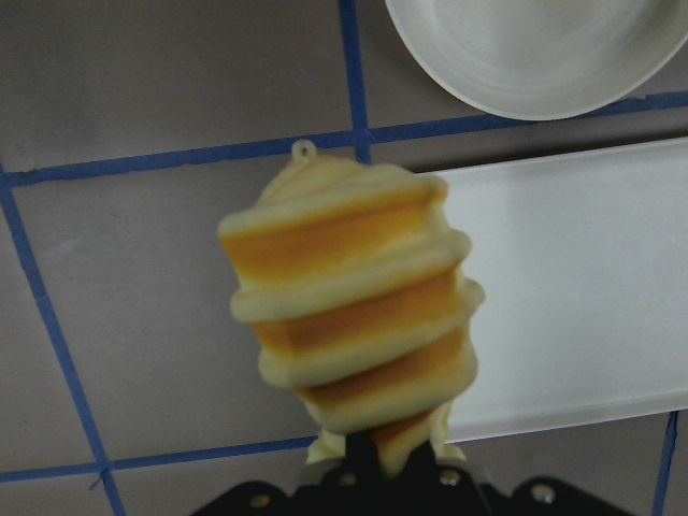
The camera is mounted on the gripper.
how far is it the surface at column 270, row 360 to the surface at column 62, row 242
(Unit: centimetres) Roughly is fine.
Roughly 29 centimetres in a straight line.
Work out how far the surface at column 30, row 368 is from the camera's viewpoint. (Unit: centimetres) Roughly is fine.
Around 38 centimetres.
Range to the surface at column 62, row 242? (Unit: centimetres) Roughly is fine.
Close to 34 centimetres.
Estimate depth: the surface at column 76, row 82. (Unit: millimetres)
Depth: 307 millimetres.
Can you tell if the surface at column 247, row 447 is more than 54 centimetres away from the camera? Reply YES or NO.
NO
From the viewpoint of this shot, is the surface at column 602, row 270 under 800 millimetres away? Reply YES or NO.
YES
